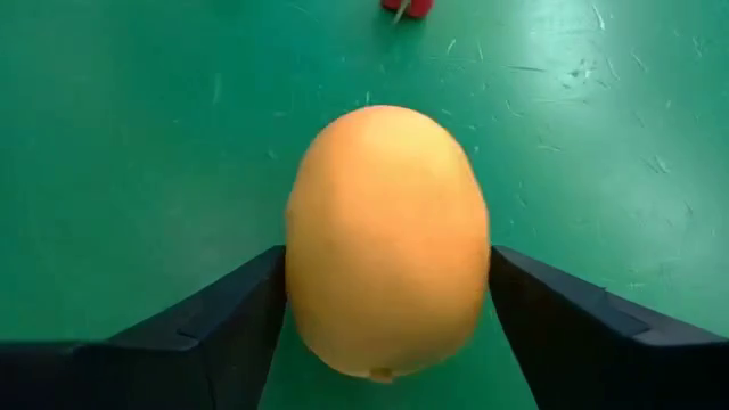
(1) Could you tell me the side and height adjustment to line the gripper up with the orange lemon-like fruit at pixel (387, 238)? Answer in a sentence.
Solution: Lining up the fingers on the orange lemon-like fruit at pixel (387, 238) means moving them 0.005 m to the left and 0.019 m up.
